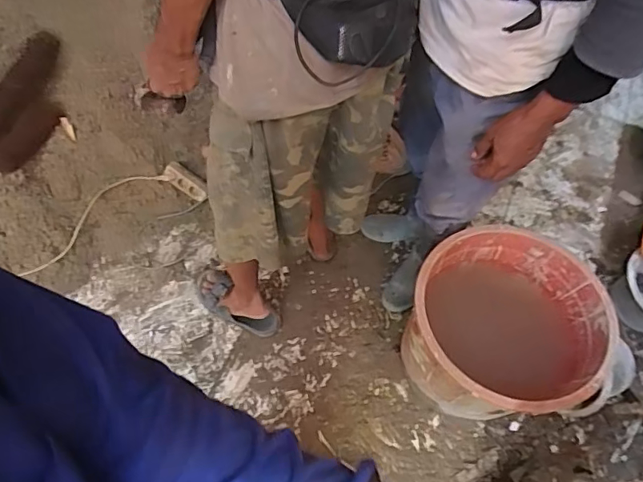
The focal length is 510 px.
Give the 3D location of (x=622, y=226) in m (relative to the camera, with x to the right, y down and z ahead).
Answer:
(1.027, -0.051, 1.821)

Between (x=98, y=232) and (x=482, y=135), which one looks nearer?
(x=482, y=135)

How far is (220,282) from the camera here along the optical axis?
1.48 m

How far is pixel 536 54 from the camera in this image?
791 millimetres

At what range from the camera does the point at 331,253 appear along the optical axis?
5.324 feet

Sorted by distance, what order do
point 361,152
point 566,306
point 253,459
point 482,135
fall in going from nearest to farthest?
point 253,459, point 482,135, point 361,152, point 566,306

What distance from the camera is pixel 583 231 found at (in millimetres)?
1802

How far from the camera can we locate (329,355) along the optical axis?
1.52m

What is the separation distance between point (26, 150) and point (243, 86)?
4.147 ft

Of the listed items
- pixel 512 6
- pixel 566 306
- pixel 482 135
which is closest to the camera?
pixel 512 6

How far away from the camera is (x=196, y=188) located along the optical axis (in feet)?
5.68

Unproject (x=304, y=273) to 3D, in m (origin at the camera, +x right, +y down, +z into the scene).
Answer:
(-0.057, 0.106, 1.650)

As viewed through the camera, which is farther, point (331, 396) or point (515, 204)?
point (515, 204)

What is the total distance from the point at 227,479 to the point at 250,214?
75.6 cm

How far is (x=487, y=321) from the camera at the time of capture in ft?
4.71

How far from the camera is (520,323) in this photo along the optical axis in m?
1.38

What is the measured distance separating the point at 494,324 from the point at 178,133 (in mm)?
1203

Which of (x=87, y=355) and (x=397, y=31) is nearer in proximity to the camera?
(x=87, y=355)

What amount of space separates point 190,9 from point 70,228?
1171 millimetres

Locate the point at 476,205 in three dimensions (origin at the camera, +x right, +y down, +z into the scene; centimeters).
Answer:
(33.4, -7.7, 112.5)

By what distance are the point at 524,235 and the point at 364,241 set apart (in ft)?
1.87

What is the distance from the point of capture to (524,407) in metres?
1.06

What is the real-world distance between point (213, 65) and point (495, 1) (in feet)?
1.49
